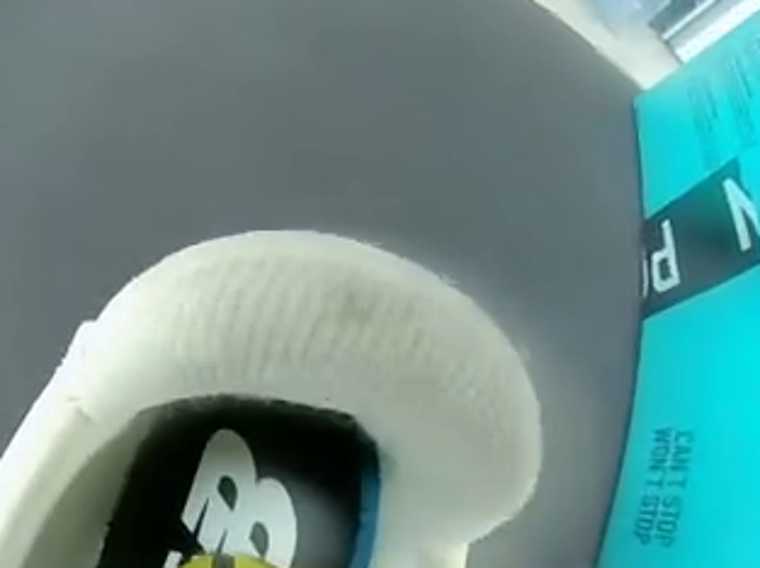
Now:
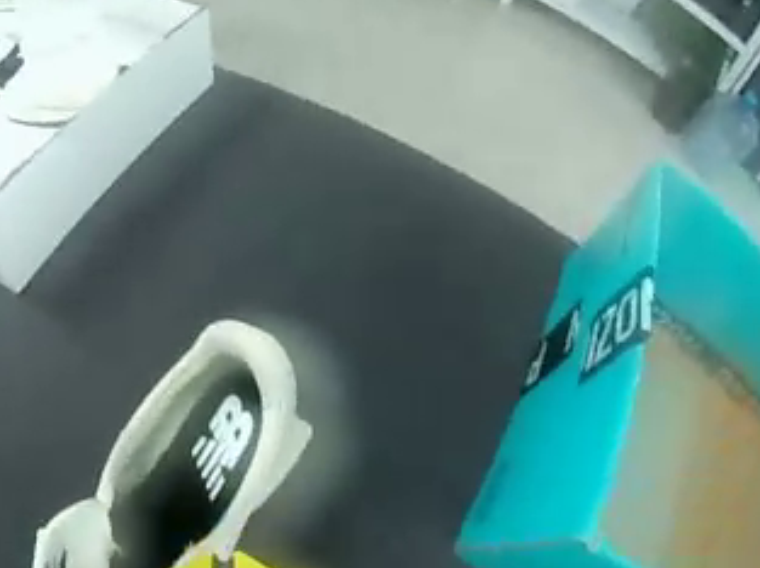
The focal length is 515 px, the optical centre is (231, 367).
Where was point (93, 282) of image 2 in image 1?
out of view
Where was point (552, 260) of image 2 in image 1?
[621, 97]
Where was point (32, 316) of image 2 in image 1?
out of view
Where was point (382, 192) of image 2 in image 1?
out of view
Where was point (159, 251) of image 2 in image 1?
out of view
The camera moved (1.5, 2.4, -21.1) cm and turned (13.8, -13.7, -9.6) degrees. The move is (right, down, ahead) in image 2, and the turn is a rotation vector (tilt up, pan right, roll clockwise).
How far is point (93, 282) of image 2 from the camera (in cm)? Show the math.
In image 1: out of view, so can't triangulate
Depth by eye ≈ 38.9 cm
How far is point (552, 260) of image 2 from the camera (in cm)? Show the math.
In image 1: (621, 97)
Lens distortion: too large to triangulate
Depth by eye ≈ 38.4 cm
